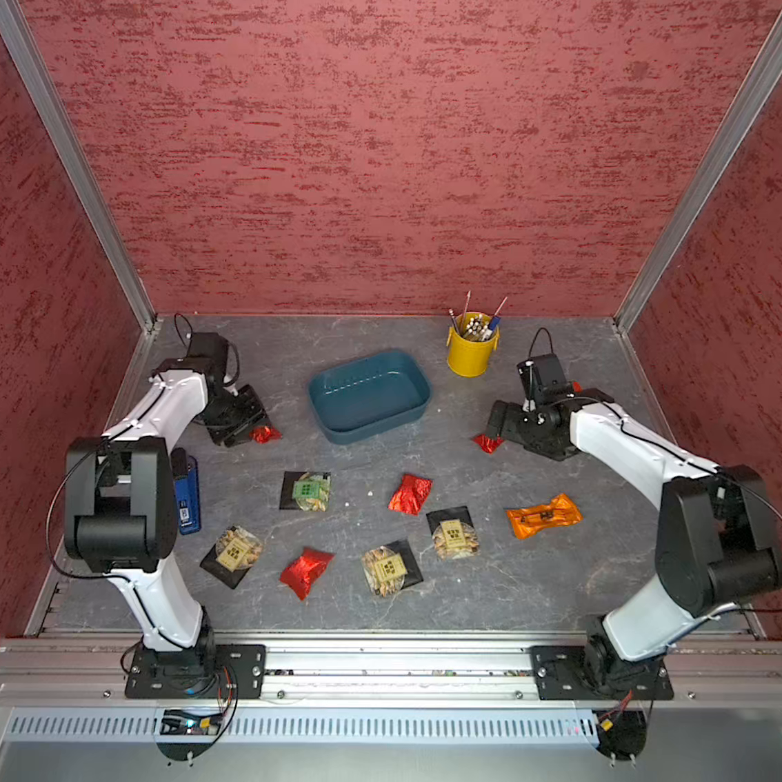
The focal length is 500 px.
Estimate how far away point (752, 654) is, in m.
0.793
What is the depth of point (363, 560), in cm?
86.3
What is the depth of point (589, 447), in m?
0.636
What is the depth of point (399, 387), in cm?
109.8
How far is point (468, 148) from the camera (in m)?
0.927
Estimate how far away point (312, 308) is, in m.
1.257
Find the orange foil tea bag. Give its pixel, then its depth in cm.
(560, 511), 90.3 cm
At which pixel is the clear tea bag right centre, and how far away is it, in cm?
(454, 536), 88.9 cm
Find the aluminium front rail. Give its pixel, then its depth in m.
(749, 672), 0.776 m
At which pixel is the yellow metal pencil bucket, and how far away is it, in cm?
(469, 339), 103.3 cm
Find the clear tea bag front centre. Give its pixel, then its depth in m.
(385, 571), 0.850 m
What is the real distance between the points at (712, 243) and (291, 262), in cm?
86.3
